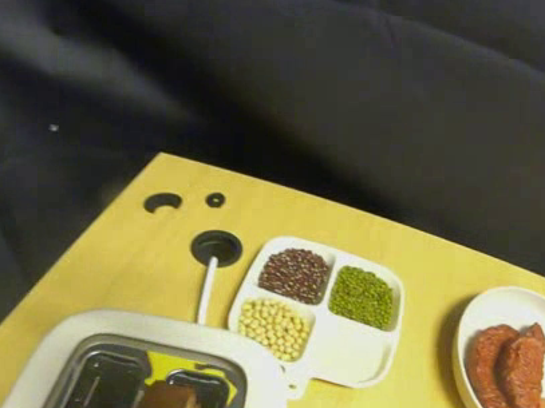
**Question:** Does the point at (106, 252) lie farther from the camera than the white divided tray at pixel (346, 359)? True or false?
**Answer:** True.

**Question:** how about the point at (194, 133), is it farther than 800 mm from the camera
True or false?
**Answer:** False.

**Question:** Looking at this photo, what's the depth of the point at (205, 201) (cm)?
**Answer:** 51.0 cm.

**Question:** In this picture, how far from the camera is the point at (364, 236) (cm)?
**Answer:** 50.0 cm.

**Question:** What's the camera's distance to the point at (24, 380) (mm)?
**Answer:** 154 mm.

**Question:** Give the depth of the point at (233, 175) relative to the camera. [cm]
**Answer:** 56.2 cm.

